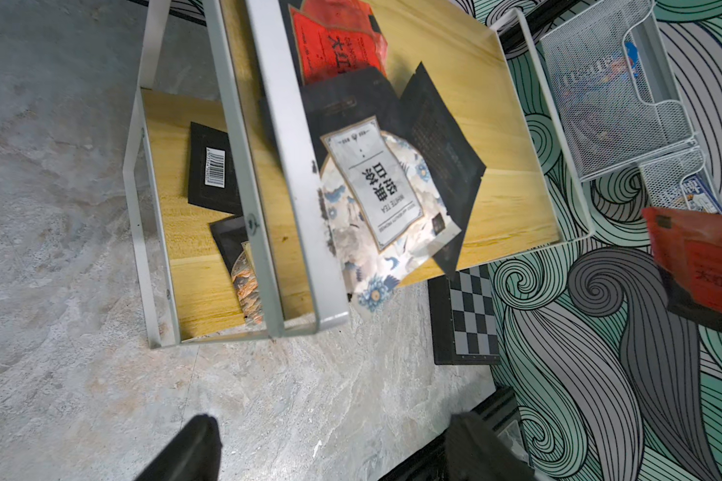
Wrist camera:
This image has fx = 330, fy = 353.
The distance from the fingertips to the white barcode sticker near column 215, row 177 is 24.5 centimeters.
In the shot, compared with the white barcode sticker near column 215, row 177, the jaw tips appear lower.
